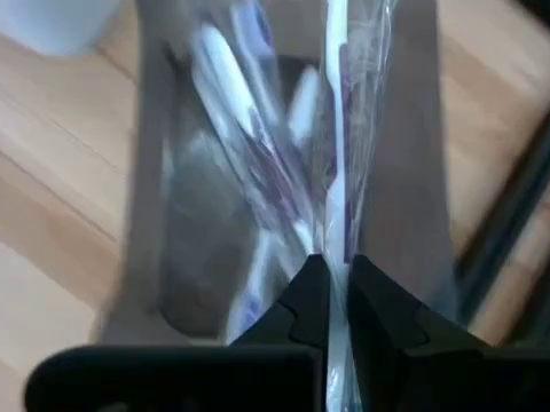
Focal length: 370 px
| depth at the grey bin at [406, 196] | 24.1 cm |
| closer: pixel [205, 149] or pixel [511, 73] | pixel [205, 149] |
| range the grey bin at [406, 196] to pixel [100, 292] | 19.1 cm |
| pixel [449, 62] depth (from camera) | 26.5 cm |
